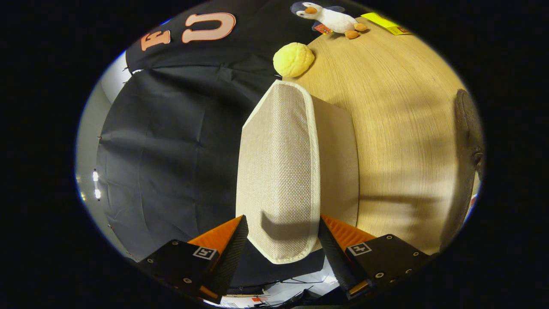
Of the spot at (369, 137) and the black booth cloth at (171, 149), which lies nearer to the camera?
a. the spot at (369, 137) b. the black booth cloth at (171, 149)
a
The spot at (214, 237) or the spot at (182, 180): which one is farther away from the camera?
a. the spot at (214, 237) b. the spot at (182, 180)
b
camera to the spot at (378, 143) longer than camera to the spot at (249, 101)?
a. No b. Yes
a
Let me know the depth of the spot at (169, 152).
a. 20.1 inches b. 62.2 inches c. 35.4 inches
a
